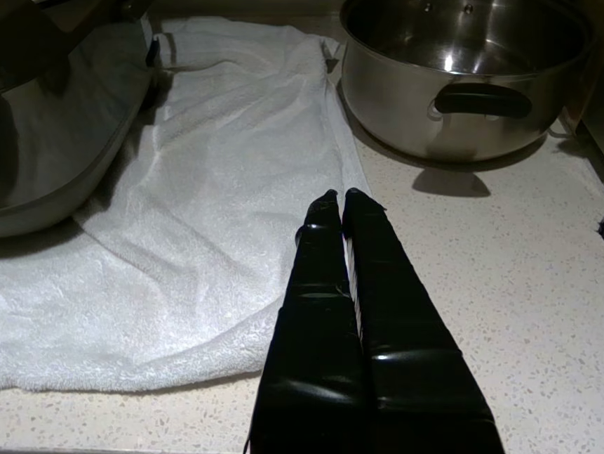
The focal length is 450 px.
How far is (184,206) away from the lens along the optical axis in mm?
421

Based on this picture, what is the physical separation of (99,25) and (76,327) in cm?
24.6

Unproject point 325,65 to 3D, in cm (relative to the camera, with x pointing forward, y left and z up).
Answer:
(56.0, -2.8, 20.1)

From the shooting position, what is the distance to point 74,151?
351 millimetres

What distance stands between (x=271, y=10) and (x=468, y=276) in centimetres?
49.7

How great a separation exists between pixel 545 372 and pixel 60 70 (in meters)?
0.403

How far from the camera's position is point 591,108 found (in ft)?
1.497

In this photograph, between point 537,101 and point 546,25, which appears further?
point 546,25

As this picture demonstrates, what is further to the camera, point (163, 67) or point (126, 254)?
point (163, 67)

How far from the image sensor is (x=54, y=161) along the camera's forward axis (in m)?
0.337

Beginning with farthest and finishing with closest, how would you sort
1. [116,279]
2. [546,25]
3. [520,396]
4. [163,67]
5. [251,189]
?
[163,67] → [546,25] → [251,189] → [116,279] → [520,396]

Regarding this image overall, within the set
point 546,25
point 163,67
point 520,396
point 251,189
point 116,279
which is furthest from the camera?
point 163,67

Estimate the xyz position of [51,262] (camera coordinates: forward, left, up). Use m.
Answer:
(0.379, 0.209, -0.030)

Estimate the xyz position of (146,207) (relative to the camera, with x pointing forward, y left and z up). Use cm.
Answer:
(41.2, 14.1, 1.7)

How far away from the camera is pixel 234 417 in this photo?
0.958 feet

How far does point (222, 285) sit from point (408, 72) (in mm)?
243

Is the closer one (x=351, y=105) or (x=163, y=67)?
(x=351, y=105)

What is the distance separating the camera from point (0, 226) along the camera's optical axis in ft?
1.125

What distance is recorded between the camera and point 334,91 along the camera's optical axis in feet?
1.832

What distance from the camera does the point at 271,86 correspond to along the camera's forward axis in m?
0.559

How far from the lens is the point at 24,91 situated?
30.1cm

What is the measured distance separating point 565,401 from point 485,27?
438 mm

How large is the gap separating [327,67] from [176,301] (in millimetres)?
377
